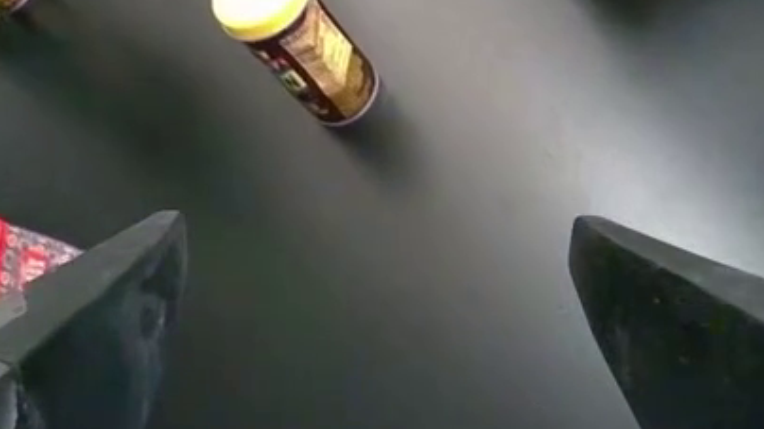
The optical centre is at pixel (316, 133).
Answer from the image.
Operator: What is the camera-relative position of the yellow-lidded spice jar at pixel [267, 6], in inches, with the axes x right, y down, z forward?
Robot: (-1.1, -2.5, 11.6)
